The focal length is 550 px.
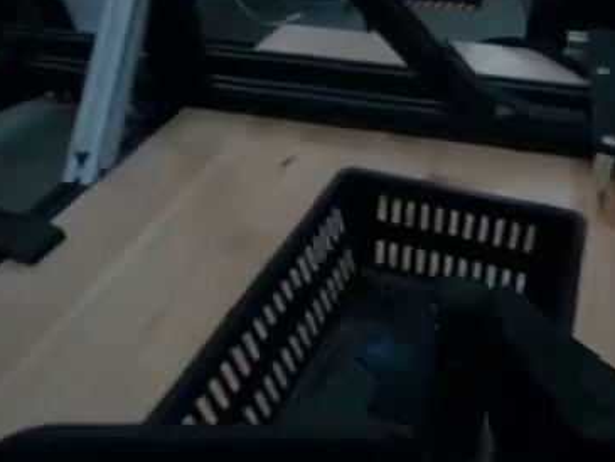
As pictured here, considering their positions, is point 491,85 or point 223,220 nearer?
point 223,220

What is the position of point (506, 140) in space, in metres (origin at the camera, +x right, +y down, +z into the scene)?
(0.134, -0.061, 0.354)

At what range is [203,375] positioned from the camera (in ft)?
0.584

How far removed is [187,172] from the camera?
1.183ft

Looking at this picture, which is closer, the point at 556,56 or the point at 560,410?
the point at 560,410

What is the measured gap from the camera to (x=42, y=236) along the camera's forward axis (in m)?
0.314

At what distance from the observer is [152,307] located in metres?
0.274

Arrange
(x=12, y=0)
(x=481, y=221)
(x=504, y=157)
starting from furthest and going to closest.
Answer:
(x=12, y=0)
(x=504, y=157)
(x=481, y=221)

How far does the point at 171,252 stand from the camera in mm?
304

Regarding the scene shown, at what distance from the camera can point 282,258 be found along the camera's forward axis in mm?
214

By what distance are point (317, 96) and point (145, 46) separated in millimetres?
122

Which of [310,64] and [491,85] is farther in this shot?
[310,64]

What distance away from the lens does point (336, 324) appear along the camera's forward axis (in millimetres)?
248

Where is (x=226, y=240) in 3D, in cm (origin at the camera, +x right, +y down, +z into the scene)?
(-4.2, 0.5, 30.7)

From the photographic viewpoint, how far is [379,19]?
1.101ft

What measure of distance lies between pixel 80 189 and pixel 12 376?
0.136 m

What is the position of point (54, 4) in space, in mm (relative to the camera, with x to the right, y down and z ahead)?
(-781, -715, 1849)

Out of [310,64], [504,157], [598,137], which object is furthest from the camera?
[310,64]

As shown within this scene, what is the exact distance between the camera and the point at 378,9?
1.087 feet

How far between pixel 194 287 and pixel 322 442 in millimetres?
251

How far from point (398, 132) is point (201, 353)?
0.245 metres

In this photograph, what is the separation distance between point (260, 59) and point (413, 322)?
384 millimetres

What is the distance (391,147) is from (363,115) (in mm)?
36
